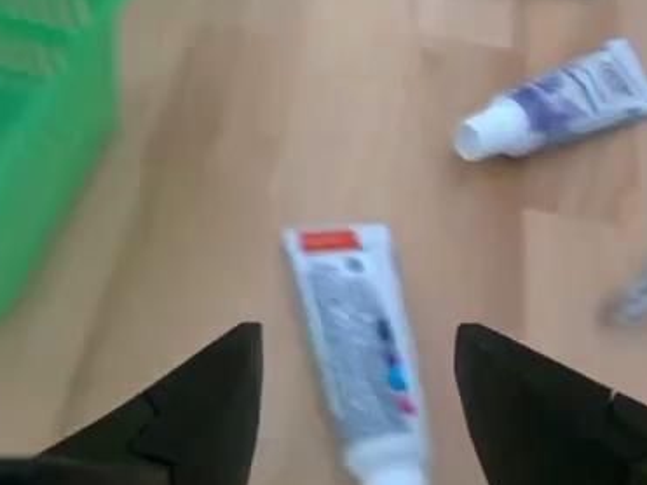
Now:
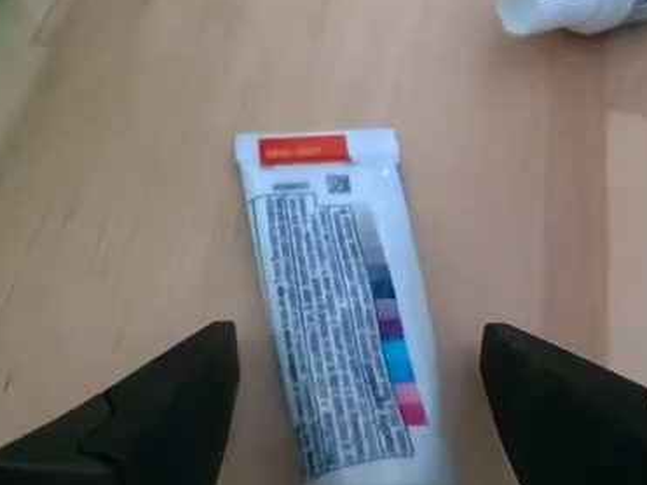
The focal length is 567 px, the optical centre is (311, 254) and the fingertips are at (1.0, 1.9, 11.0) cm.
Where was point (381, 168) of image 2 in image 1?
[379, 253]
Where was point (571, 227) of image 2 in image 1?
[502, 289]
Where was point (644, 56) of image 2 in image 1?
[548, 170]
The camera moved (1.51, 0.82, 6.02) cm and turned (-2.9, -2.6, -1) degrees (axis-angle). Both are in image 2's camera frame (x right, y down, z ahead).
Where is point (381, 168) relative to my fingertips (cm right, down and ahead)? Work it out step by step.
In image 1: (379, 253)
Lens distortion: small
With the camera's turn undone = (379, 253) rotated by (2.9, 2.6, 1) degrees = (406, 226)
Shift in y = 226 - 168 = 58 px
Pixels from centre = 226 - 254 = -28 px
Depth = (focal length * move down - pixels from centre * move ahead) / shift = (567 * 0.82 - (-28) * 6.02) / 58 = (464.94 - (-168.56)) / 58 = 633.5 / 58 = 10.9 cm
Right of the camera = (x - centre x) * depth / focal length = (381 - 311) * 10.9 / 567 = 1.3 cm
Down from the camera = (y - centre y) * depth / focal length = (168 - 254) * 10.9 / 567 = -1.7 cm
Offset = (right, down, depth) - fingertips = (1.3, -1.7, 10.9) - (1.0, 1.9, 11.0) = (0.3, -3.6, -0.1) cm
Between the fingers? no
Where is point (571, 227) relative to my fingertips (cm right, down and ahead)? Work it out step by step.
In image 1: (502, 289)
Lens distortion: small
With the camera's turn undone = (502, 289) rotated by (2.9, 2.6, 1) degrees = (530, 264)
Shift in x = 530 - 571 = -41 px
Pixels from centre = 530 - 311 = 219 px
Depth = (focal length * move right - pixels from centre * move ahead) / shift = (567 * 1.51 - 219 * 6.02) / (-41) = (856.17 - 1318.38) / (-41) = -462.21 / (-41) = 11.3 cm
Right of the camera = (x - centre x) * depth / focal length = (571 - 311) * 11.3 / 567 = 5.2 cm
Down from the camera = (y - centre y) * depth / focal length = (227 - 254) * 11.3 / 567 = -0.5 cm
Offset = (right, down, depth) - fingertips = (5.2, -0.5, 11.3) - (1.0, 1.9, 11.0) = (4.2, -2.4, 0.3) cm
Between the fingers? no
